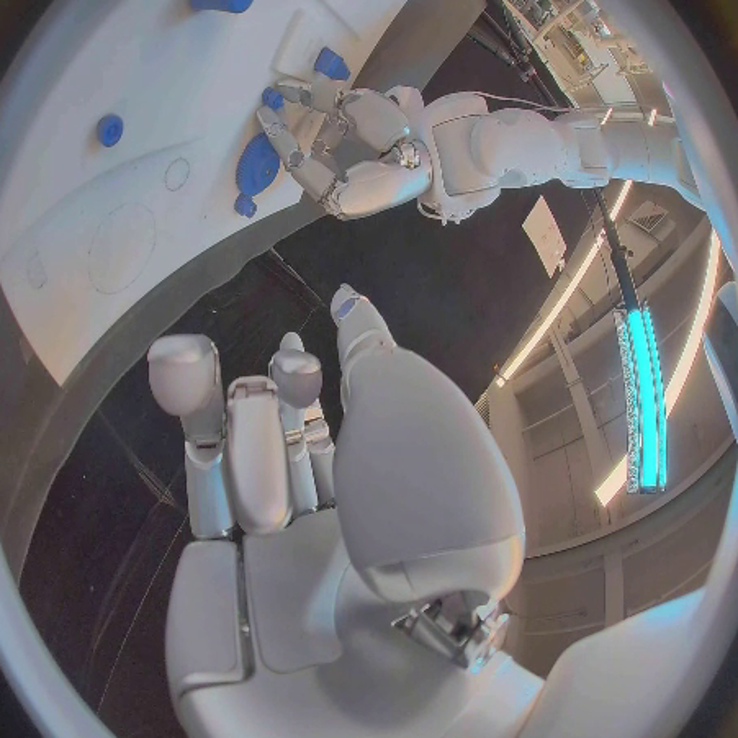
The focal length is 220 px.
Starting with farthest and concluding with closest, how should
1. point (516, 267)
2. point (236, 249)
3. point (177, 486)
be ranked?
1. point (516, 267)
2. point (177, 486)
3. point (236, 249)

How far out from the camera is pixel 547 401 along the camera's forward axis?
90.61 inches

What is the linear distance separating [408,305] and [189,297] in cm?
90.7

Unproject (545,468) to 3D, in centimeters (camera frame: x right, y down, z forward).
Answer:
(218.3, 95.8, 210.3)

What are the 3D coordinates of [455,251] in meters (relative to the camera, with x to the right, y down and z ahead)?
(0.394, -0.426, 0.904)

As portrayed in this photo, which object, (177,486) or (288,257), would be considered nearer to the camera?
(177,486)

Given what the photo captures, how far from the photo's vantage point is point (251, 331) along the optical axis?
0.772 metres

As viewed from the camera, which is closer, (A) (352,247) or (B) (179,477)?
(B) (179,477)

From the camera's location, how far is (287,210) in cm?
33.5

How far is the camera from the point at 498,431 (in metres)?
2.010

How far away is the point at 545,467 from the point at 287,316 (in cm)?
302.7

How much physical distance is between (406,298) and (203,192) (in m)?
0.924

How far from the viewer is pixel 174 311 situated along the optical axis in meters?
0.201

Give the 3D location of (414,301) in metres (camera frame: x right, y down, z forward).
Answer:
(0.214, -0.250, 1.000)

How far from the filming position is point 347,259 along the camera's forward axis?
959 mm

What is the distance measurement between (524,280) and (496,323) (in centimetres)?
23.1

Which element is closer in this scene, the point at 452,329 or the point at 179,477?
the point at 179,477

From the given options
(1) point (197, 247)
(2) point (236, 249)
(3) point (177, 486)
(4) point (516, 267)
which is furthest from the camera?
(4) point (516, 267)

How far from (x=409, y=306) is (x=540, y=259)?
0.721 m

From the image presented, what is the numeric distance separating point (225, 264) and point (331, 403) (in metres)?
0.649

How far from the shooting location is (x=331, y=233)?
0.926m

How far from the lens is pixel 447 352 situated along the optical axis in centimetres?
106.8

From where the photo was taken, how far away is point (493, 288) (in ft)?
3.077
